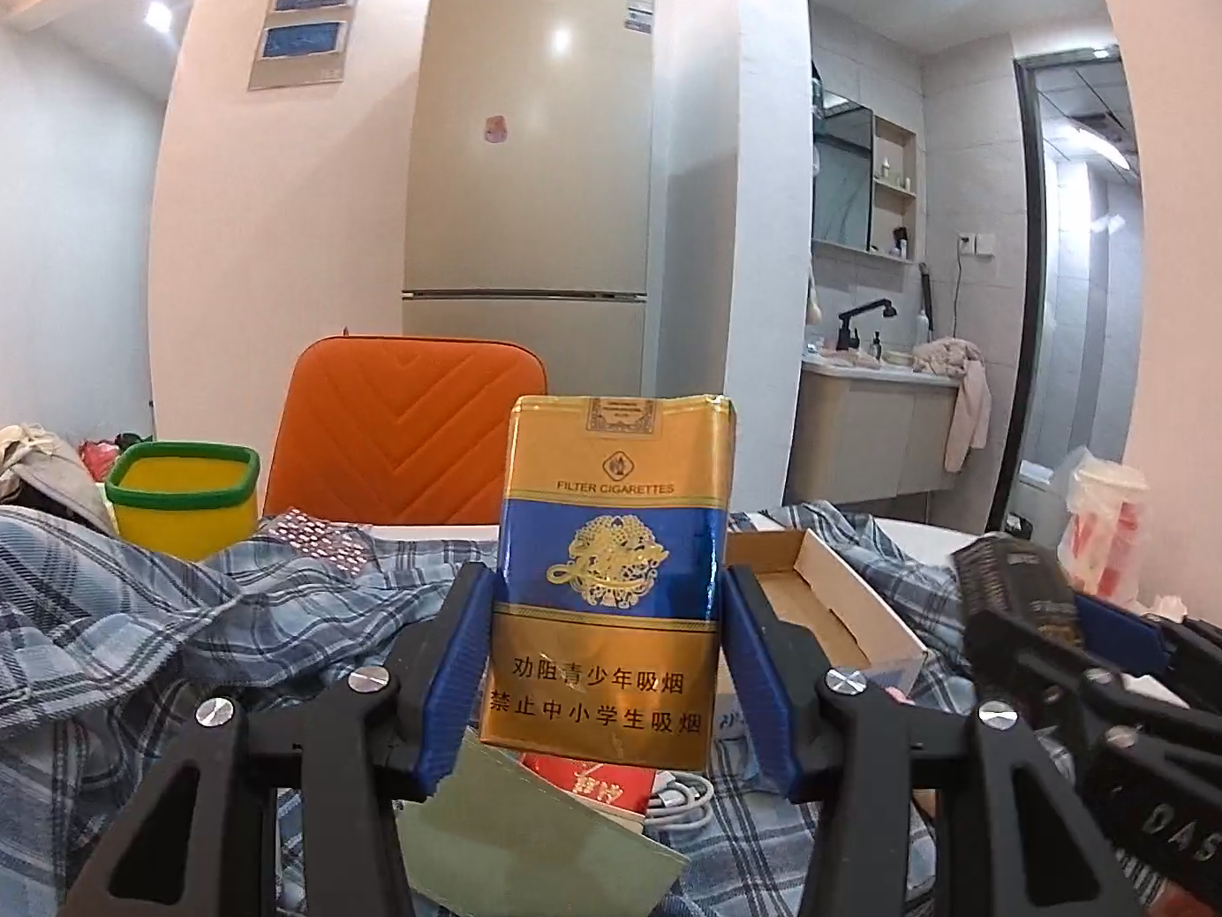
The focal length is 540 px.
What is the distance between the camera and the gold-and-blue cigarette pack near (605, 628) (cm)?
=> 10.9 cm
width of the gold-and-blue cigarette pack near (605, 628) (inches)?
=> 1.9 in
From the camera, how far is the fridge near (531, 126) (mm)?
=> 998 mm
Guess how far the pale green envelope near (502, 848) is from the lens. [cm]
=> 15.2 cm
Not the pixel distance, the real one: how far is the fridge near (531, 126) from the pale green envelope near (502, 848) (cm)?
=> 116.5 cm
